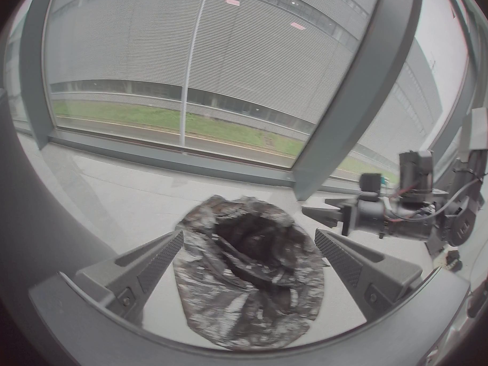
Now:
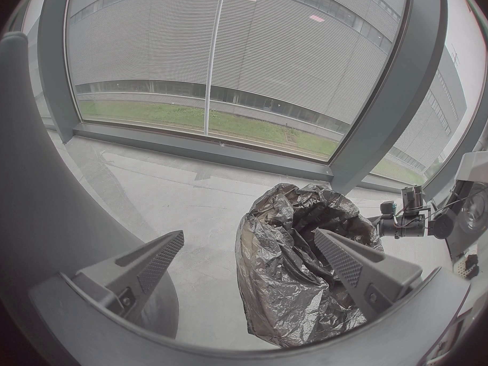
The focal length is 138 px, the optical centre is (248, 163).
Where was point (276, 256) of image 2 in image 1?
[197, 259]
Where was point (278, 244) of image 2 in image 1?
[198, 249]
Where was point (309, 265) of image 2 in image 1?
[239, 270]
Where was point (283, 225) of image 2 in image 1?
[206, 233]
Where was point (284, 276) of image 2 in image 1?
[207, 277]
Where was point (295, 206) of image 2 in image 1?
[219, 217]
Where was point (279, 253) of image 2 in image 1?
[201, 257]
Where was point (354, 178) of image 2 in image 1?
[314, 183]
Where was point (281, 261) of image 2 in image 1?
[203, 264]
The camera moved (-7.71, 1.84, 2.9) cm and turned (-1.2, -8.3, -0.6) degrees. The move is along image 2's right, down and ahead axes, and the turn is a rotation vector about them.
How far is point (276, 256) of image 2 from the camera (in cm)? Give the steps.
Same point in image 1: (197, 259)
Lens distortion: too large to triangulate
Depth by eye ≈ 12.9 cm
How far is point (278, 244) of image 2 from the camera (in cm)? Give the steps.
Same point in image 1: (198, 249)
Lens distortion: too large to triangulate
Depth by eye ≈ 13.8 cm
